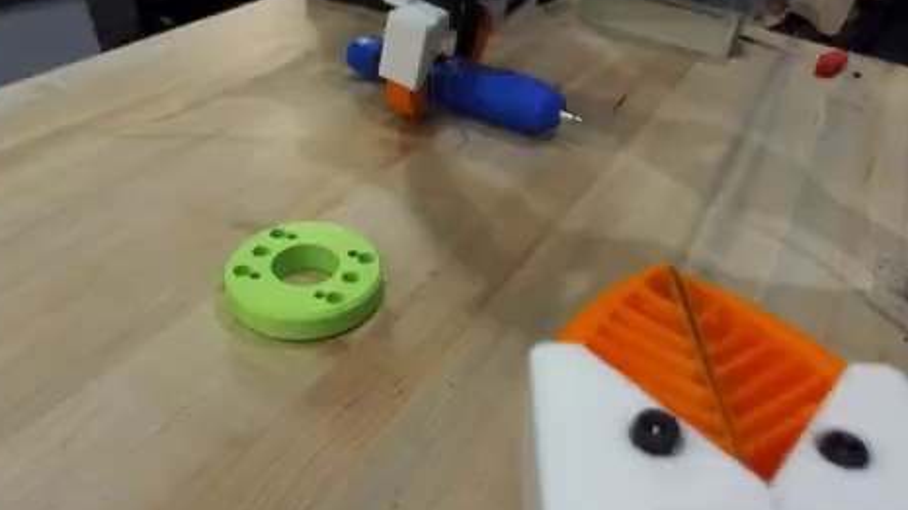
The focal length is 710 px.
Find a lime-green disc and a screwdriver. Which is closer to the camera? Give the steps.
Lime-green disc: pixel (301, 276), depth ≈ 43.0 cm
Screwdriver: pixel (500, 98), depth ≈ 59.2 cm
Comparison: 43.0 < 59.2
Closer to the camera: lime-green disc
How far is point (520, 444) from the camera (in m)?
0.353
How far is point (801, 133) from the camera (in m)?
0.680
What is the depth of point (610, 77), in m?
0.736
